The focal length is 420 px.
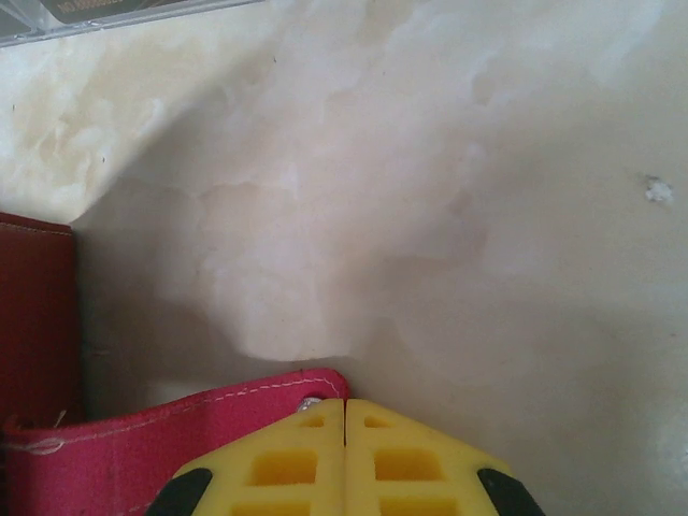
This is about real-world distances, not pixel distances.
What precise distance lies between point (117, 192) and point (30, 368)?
0.053 metres

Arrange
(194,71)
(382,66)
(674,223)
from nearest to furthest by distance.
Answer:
(674,223)
(382,66)
(194,71)

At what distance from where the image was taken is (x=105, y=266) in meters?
0.127

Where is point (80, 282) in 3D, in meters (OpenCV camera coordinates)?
(-0.083, 0.006, 0.131)

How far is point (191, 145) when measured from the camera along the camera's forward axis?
11.3 centimetres

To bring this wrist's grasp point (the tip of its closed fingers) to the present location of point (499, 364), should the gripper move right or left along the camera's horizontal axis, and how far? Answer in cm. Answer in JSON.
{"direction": "right", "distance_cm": 3.0}

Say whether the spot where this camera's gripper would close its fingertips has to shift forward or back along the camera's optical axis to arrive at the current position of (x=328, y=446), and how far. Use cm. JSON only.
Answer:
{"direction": "back", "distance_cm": 2.3}

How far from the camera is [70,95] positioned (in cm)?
13.2

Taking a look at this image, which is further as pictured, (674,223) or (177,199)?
(177,199)

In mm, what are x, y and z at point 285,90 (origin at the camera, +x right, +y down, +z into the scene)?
(-14, -42, 102)

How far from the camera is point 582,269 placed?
7.8 centimetres

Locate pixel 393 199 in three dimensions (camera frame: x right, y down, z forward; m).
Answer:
(0.011, -0.014, 0.092)

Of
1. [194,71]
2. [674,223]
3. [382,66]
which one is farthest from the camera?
[194,71]

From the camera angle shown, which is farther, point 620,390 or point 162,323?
point 162,323

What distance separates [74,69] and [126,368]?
9.4 cm

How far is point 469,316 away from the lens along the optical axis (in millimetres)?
86

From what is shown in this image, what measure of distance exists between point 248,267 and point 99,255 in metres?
0.055

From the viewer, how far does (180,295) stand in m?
0.115

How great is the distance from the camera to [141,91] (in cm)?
12.0

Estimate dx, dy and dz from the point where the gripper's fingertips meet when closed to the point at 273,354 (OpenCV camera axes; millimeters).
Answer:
(-18, -13, 11)

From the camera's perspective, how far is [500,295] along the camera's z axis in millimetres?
83

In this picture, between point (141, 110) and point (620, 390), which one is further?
point (141, 110)

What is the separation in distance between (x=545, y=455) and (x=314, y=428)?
4.5 centimetres

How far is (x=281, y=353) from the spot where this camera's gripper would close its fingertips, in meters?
0.023

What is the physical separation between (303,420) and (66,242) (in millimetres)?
97

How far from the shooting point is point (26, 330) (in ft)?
0.362
